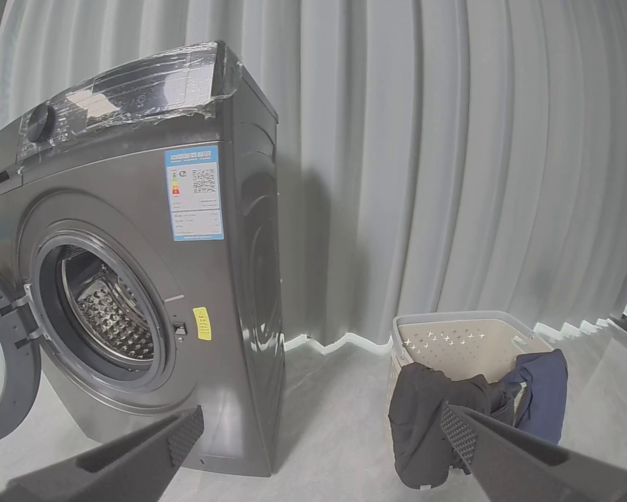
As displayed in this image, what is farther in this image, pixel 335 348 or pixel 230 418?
pixel 335 348

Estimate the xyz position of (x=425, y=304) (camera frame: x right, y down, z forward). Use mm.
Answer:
(446, 205, 941)

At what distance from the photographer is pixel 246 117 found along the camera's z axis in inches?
13.49

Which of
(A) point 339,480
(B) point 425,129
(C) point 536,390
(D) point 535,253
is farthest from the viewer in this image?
(D) point 535,253

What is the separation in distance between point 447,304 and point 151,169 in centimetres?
111.0

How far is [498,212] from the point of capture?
2.782ft

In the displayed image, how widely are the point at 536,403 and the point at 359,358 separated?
2.236ft

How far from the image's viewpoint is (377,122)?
31.91 inches

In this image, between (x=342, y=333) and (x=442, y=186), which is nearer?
(x=442, y=186)

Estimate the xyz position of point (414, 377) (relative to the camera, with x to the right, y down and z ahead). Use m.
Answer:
(0.181, 0.222, 0.397)

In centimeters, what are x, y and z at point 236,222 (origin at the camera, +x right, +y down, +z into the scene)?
(-9.7, -3.8, 31.5)

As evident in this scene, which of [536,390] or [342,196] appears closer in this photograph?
[536,390]

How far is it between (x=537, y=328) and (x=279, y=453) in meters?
1.405

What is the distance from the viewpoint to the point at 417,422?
37.0 cm

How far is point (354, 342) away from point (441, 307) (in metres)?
0.415

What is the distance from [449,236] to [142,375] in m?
0.986

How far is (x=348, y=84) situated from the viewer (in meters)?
0.731

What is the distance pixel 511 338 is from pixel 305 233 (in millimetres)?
740

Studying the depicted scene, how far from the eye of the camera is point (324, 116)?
763mm

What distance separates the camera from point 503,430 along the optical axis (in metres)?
0.057

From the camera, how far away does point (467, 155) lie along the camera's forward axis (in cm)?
84.2

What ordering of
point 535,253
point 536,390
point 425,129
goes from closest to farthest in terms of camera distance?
point 536,390 < point 425,129 < point 535,253

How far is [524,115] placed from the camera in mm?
755
